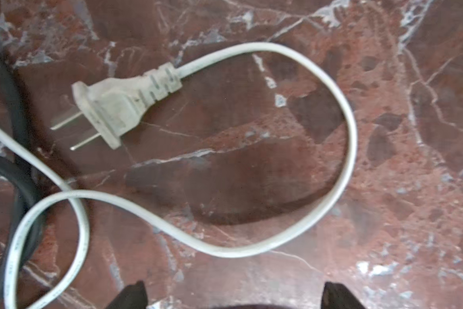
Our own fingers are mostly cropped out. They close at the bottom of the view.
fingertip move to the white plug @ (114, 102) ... 52mm to the left, then 51mm up, then 50mm forward
